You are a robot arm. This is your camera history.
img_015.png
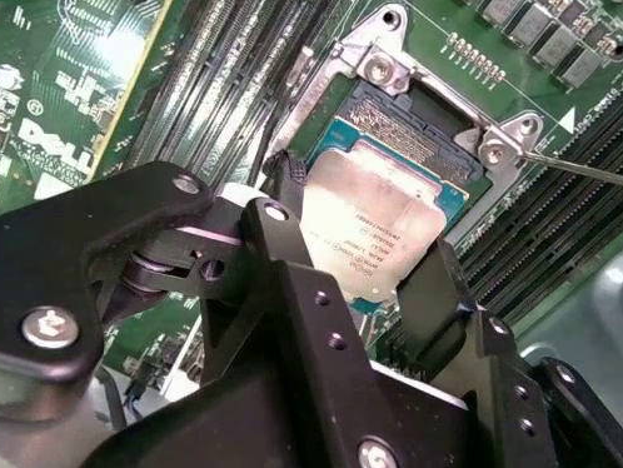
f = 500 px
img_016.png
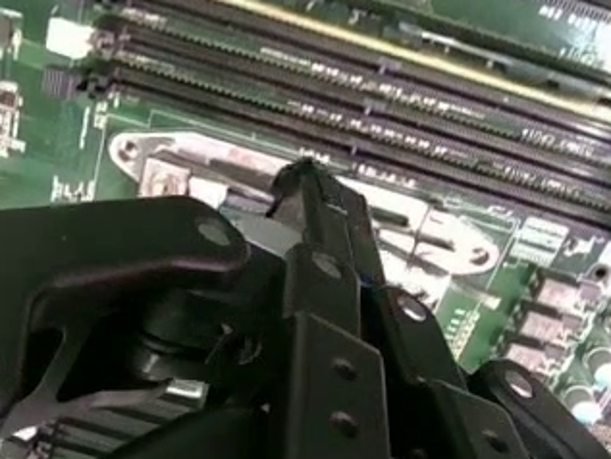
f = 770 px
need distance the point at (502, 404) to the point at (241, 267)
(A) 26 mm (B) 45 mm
(B)
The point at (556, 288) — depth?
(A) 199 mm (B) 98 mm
(A)
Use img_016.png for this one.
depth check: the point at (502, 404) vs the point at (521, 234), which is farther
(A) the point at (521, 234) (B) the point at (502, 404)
(A)
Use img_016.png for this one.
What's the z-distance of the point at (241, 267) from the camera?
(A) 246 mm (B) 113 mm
(B)
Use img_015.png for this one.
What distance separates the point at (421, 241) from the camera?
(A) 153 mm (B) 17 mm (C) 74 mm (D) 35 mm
(A)
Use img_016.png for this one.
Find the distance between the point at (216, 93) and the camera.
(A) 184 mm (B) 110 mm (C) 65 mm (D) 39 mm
(A)
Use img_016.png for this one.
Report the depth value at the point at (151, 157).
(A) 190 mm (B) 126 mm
(A)
